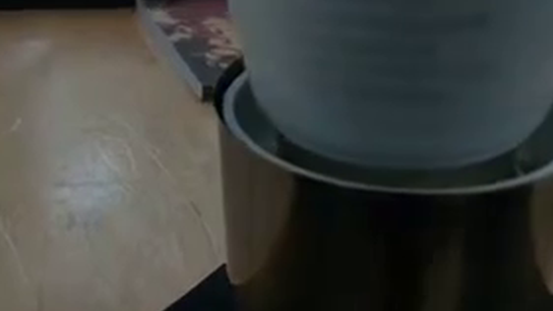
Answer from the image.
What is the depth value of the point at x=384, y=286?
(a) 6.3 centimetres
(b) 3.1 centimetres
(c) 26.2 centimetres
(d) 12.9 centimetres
a
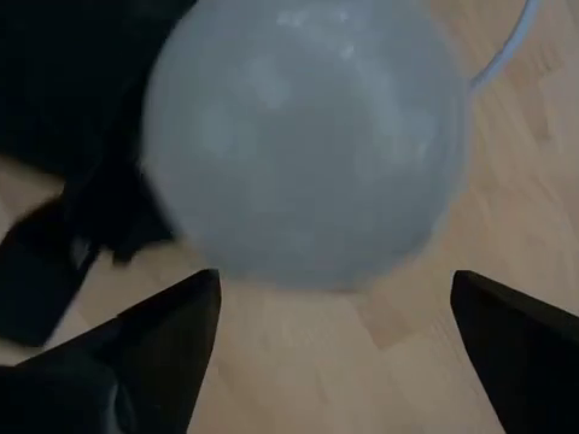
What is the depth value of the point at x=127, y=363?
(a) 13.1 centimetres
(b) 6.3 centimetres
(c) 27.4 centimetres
b
